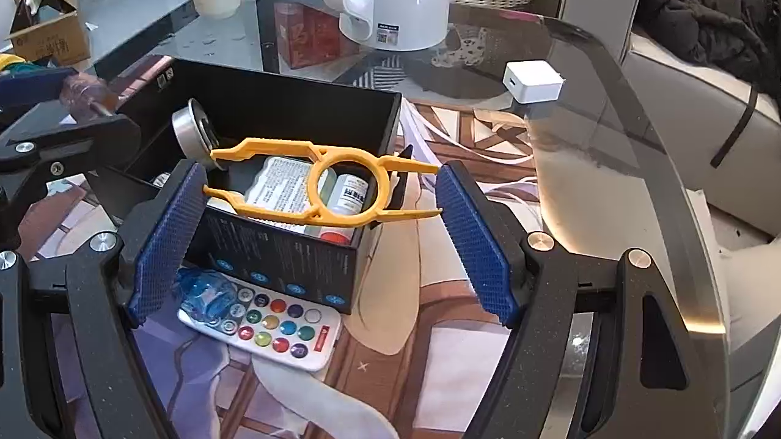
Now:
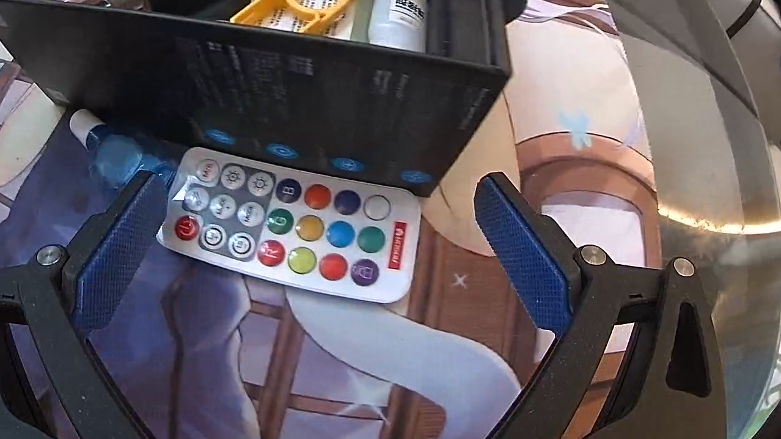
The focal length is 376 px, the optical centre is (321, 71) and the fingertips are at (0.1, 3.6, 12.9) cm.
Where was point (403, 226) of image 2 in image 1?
[327, 328]
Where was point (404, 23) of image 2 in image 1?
[347, 207]
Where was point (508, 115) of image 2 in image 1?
[418, 267]
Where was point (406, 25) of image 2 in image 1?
[348, 208]
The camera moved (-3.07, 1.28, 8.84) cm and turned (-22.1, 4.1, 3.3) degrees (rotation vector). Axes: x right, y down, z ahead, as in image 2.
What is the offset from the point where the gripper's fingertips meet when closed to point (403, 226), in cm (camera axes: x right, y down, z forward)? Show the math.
In image 1: (327, 328)
Lens distortion: significant, but it mostly cancels in the depth
With the camera's turn undone = (327, 328) rotated by (22.1, -4.1, -3.3) degrees = (310, 153)
Parallax in x = 310 - 403 = -93 px
Pixels from centre = 310 - 321 = -11 px
Depth = (focal length * move right - pixels from centre * move ahead) / parallax = (376 * (-3.07) - (-11) * 8.84) / (-93) = (-1154.32 - (-97.24)) / (-93) = -1057.08 / (-93) = 11.4 cm
Right of the camera ~ 2.7 cm
Down from the camera ~ 5.0 cm
From the fingertips = (right, down, depth) - fingertips = (2.7, 5.0, 11.4) - (0.1, 3.6, 12.9) = (2.6, 1.4, -1.5) cm
If I closed now, would that point be between the fingertips? maybe
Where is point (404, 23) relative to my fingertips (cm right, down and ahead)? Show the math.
In image 1: (347, 207)
Lens distortion: small
With the camera's turn undone = (347, 207) rotated by (22.1, -4.1, -3.3) degrees = (322, 55)
Parallax in x = 322 - 404 = -82 px
Pixels from centre = 322 - 321 = 1 px
Depth = (focal length * move right - pixels from centre * move ahead) / parallax = (376 * (-3.07) - 1 * 8.84) / (-82) = (-1154.32 - 8.84) / (-82) = -1163.16 / (-82) = 14.2 cm
Right of the camera = (x - centre x) * depth / focal length = (404 - 321) * 14.2 / 376 = 3.1 cm
Down from the camera = (y - centre y) * depth / focal length = (23 - 71) * 14.2 / 376 = -1.8 cm
From the fingertips = (right, down, depth) - fingertips = (3.1, -1.8, 14.2) - (0.1, 3.6, 12.9) = (3.0, -5.4, 1.3) cm
If I closed now, would that point be between the fingertips? no
